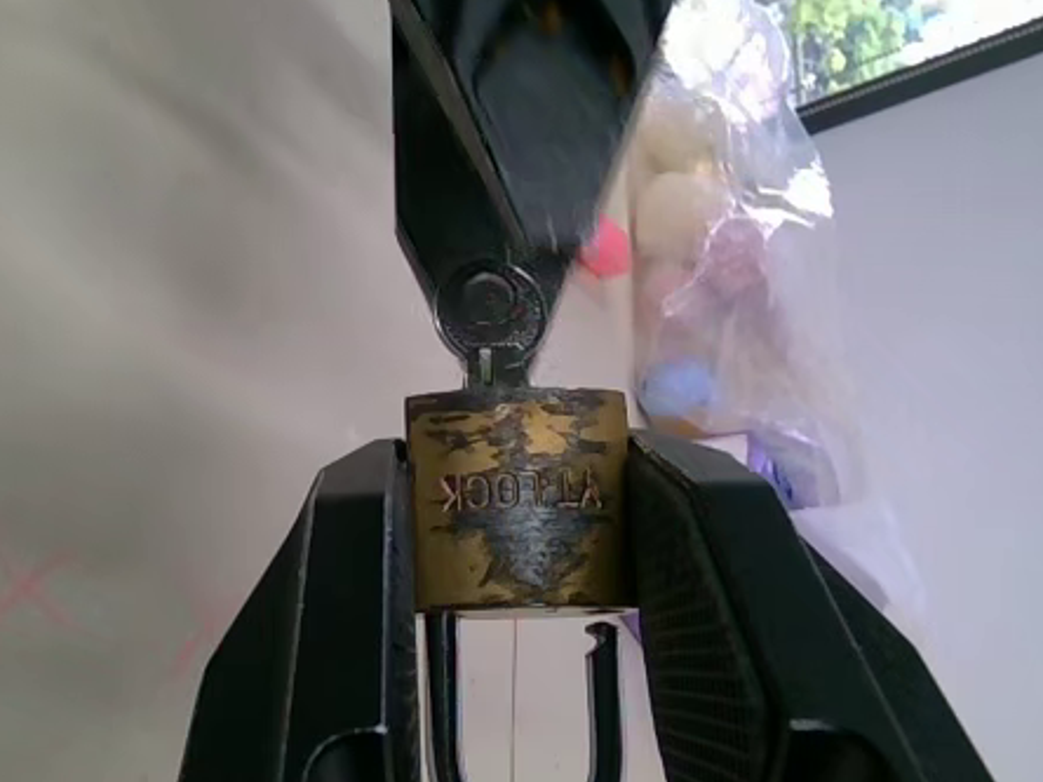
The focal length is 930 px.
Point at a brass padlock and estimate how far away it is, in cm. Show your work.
Location: (517, 468)
Edges: (515, 387), (521, 606)
Size in the image = √((521 − 515)² + (606 − 387)²) = 219 px
Physical size ≈ 2.2 cm
Depth = focal length × physical size / size in the image = 930 × 2.2 / 219 = 9.3 cm
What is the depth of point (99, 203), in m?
0.222
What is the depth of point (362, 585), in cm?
7.0
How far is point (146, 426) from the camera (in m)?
0.216
